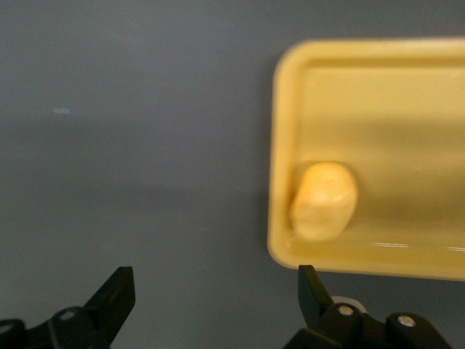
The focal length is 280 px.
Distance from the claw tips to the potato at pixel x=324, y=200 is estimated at 17.5 centimetres.
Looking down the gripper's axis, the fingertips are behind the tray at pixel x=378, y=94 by 14.8 centimetres.
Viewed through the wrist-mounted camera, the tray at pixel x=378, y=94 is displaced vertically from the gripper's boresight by 13.8 centimetres up.
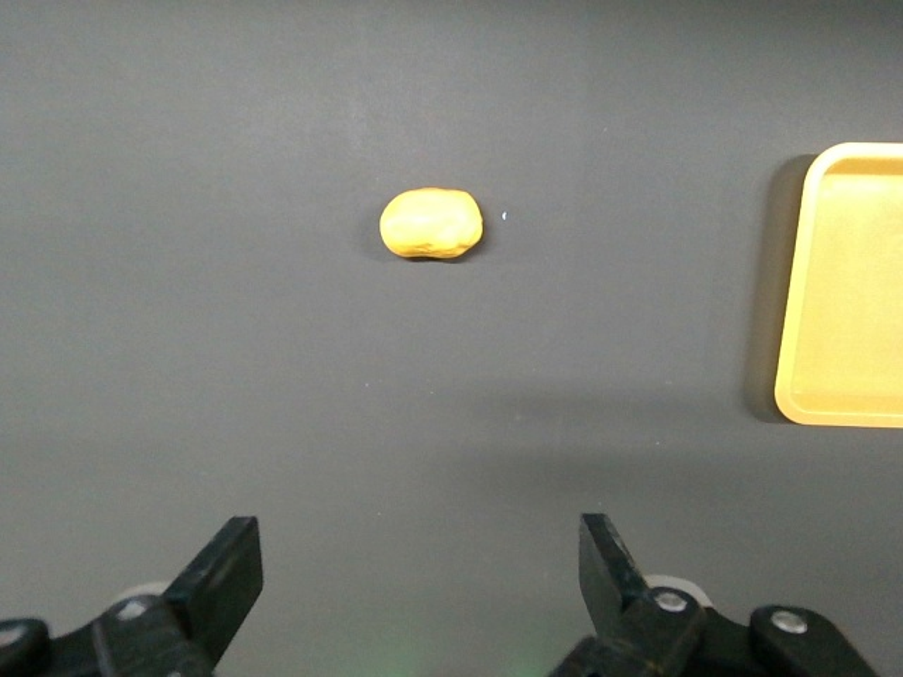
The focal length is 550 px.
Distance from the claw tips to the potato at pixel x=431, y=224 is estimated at 36.3 centimetres.
